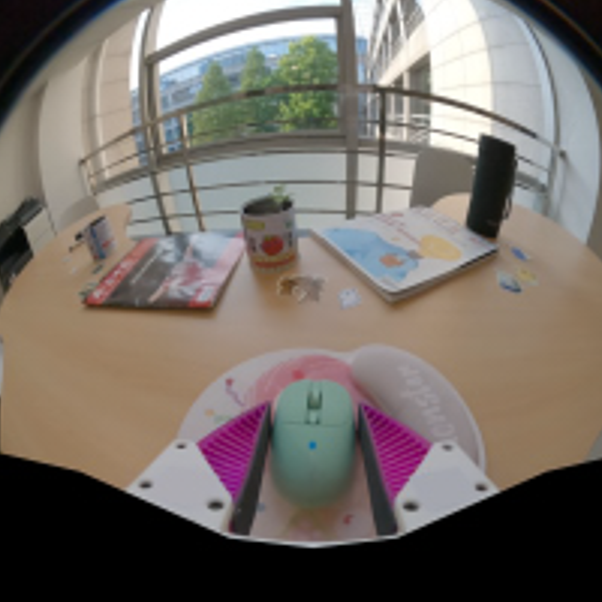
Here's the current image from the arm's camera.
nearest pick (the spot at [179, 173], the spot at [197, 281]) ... spot at [197, 281]
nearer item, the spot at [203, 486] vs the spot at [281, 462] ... spot at [203, 486]
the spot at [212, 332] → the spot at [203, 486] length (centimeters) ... 22.2
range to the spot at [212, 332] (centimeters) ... 28.0
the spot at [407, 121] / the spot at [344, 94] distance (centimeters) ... 40.7
